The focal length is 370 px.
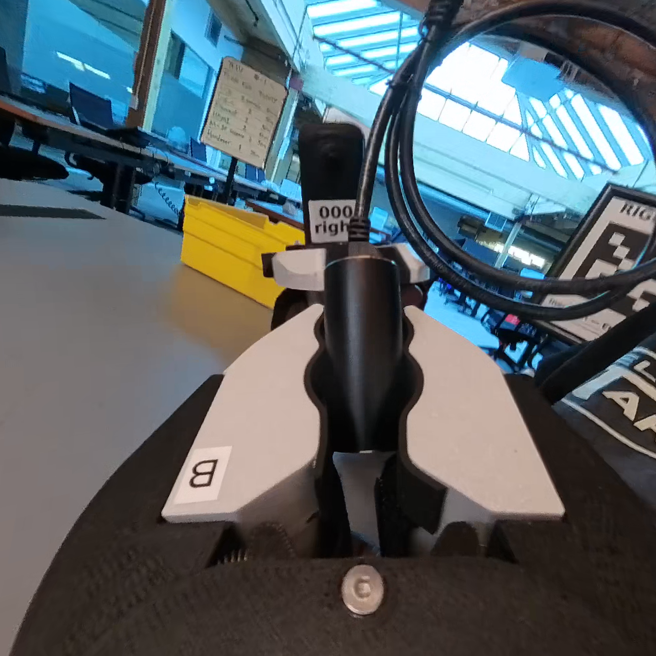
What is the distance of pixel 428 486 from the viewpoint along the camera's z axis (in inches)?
2.59

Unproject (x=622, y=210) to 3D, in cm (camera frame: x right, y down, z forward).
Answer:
(55.1, -22.1, 63.6)

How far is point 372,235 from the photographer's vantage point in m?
2.643

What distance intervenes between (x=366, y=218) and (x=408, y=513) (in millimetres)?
91

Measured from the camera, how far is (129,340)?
33.5 cm

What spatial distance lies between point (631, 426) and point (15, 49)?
622.1 cm

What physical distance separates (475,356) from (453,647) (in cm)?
6.7

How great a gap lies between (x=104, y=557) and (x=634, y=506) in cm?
8.7

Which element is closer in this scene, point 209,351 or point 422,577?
point 422,577

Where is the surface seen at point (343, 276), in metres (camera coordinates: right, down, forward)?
(0.005, -0.014, 0.101)

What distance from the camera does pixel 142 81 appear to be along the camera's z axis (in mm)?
4172

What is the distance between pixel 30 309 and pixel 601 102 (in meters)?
5.173

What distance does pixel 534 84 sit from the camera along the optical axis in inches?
130.50

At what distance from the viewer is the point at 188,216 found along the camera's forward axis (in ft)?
1.895

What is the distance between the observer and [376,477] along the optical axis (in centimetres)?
26.5

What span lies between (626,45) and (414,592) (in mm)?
5114

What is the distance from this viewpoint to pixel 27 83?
14.669 ft

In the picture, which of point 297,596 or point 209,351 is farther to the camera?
point 209,351

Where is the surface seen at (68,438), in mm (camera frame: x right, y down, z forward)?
(-139, 60, 215)

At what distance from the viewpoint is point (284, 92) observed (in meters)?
1.477
